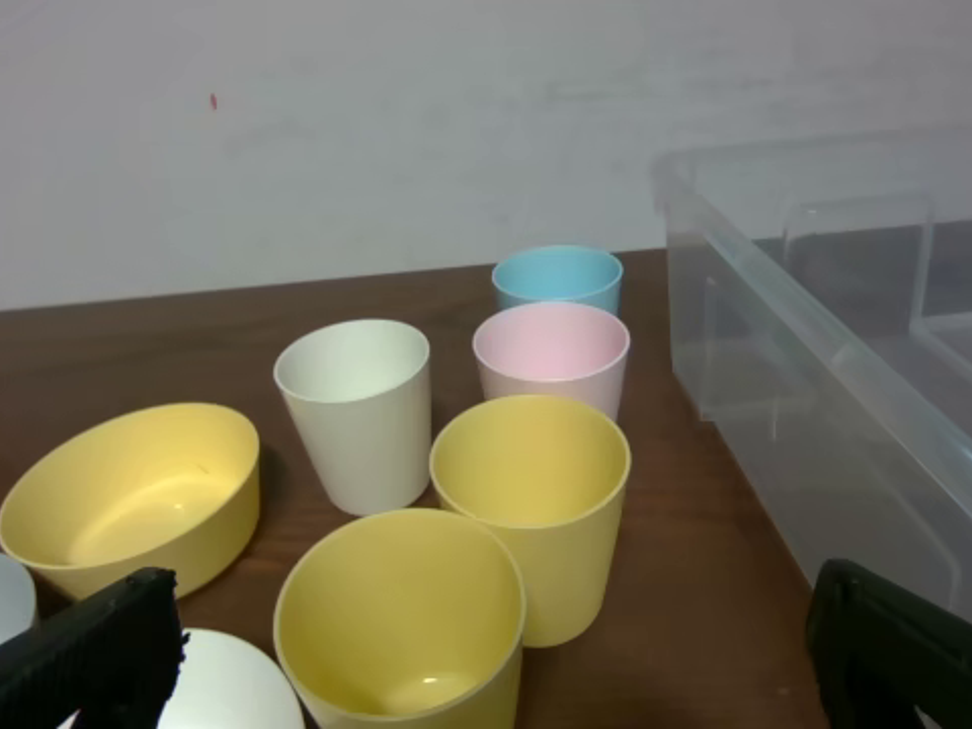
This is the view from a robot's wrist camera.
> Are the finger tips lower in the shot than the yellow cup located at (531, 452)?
yes
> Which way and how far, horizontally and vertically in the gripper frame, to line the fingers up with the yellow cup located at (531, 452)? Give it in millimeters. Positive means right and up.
(23, -91)
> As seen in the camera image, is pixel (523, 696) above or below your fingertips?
below
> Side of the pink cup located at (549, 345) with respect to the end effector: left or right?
right
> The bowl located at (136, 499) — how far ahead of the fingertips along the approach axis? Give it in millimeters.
228
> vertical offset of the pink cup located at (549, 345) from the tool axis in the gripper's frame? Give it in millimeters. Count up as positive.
-74
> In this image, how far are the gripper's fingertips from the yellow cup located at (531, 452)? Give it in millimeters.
199
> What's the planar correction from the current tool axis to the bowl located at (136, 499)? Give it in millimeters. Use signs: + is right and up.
(-195, -158)
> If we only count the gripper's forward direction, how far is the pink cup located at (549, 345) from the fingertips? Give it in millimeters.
254
